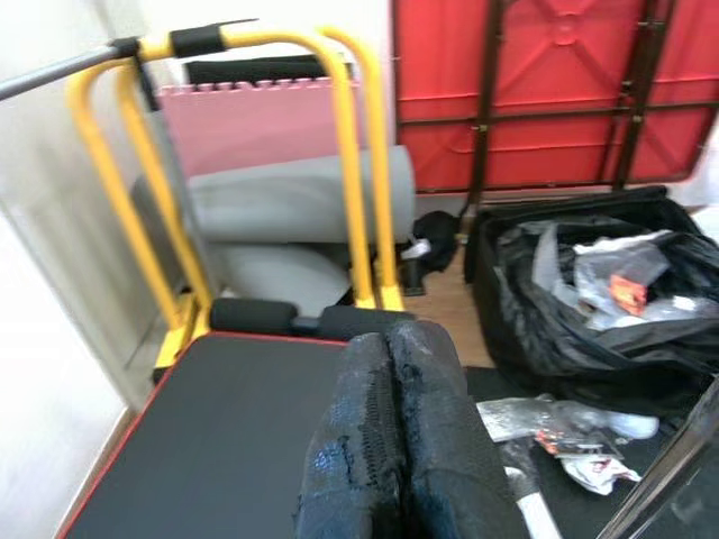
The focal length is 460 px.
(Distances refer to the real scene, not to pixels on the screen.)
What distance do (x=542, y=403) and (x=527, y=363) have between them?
0.128 meters

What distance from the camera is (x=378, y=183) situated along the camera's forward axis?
42.99 inches

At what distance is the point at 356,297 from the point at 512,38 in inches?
30.10

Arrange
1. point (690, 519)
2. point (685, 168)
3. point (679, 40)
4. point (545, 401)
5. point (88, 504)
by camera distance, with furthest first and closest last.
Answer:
1. point (685, 168)
2. point (679, 40)
3. point (545, 401)
4. point (690, 519)
5. point (88, 504)

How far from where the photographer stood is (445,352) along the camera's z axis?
0.085m

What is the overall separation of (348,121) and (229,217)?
34.7cm

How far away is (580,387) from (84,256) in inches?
43.87

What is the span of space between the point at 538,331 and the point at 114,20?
4.216 ft

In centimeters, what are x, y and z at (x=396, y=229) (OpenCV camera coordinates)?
(8.0, -10.1, 121.3)

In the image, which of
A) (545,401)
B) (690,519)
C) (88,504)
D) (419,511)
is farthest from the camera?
(545,401)

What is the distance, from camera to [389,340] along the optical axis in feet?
0.295

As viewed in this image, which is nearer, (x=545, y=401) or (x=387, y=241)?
(x=545, y=401)

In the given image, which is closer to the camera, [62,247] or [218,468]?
[218,468]

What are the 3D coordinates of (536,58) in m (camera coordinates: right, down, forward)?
(0.430, -0.527, 1.147)

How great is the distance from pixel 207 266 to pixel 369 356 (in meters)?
1.062

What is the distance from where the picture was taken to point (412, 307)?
1278 millimetres

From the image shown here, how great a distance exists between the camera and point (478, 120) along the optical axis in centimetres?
120.8

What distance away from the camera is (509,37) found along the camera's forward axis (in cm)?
112.1

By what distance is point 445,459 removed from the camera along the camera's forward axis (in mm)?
61

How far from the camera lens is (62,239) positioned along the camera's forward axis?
0.975m

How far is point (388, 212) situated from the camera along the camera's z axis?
1144 mm

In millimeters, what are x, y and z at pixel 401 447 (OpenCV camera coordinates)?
(5, 26, 65)

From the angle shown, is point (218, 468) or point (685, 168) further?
point (685, 168)
